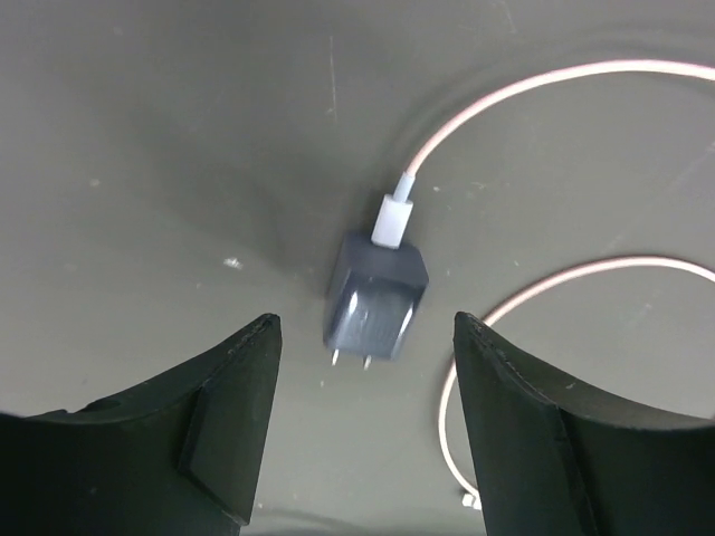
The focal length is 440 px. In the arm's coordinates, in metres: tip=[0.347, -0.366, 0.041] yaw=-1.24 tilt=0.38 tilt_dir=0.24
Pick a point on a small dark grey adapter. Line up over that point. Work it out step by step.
Small dark grey adapter: pixel (378, 285)
Spot straight below the gripper: (366, 324)
Error right in the picture ≈ 0.004 m
Error up in the picture ≈ 0.020 m
Picture right, in the arm's axes = (cos(yaw), sin(yaw)) = (cos(-1.24), sin(-1.24)) = (0.325, -0.946)
Picture up, in the arm's axes = (-sin(yaw), cos(yaw)) = (0.946, 0.325)
Move = error right × picture right + error up × picture up = 0.004 × (0.325, -0.946) + 0.020 × (0.946, 0.325) = (0.020, 0.003) m
New position = tip + move = (0.347, -0.366) + (0.020, 0.003) = (0.367, -0.363) m
Length of the move = √(0.020² + 0.003²) = 0.02022 m
Lined up before moving (within 0.02 m)? 0.02022 ≥ 0.02, so no
